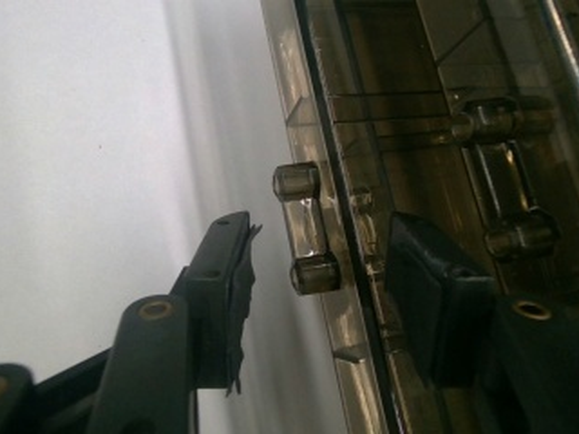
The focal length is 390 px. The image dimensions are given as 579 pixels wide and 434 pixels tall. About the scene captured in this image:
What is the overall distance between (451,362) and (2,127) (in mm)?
159

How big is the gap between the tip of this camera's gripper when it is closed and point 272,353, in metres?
0.058

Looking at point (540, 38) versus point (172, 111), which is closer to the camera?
point (540, 38)

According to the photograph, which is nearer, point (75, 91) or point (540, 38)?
point (540, 38)

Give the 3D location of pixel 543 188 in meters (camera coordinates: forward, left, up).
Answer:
(0.080, -0.052, 0.006)

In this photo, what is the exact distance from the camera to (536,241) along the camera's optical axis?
7.9 cm

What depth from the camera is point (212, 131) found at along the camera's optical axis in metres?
0.160

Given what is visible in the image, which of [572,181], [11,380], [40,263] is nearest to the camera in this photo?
[11,380]

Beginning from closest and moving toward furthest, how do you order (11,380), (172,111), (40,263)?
(11,380)
(40,263)
(172,111)

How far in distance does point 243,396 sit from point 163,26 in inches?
5.96

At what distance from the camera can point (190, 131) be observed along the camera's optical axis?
15.7 cm

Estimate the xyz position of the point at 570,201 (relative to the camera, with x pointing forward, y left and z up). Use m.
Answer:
(0.075, -0.054, 0.003)

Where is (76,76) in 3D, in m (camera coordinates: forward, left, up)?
(0.150, 0.082, 0.054)

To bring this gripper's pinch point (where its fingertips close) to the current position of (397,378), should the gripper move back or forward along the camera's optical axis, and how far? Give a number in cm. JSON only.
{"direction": "back", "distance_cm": 3.2}

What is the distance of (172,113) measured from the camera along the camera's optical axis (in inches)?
6.18

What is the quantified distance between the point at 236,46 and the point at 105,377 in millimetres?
152

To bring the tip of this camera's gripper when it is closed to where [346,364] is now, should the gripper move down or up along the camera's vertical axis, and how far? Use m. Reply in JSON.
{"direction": "down", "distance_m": 0.034}

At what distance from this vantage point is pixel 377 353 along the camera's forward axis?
0.083m

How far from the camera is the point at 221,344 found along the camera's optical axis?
2.79 inches

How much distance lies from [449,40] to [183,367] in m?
0.096

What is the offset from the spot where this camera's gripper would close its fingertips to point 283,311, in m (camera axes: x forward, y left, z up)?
(0.039, 0.010, -0.030)

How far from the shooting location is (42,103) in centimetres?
14.4

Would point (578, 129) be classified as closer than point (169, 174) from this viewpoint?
Yes

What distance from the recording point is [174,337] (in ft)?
0.203

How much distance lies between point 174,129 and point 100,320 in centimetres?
7.6

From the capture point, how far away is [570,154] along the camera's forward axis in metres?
0.074

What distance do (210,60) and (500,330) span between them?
0.149 meters
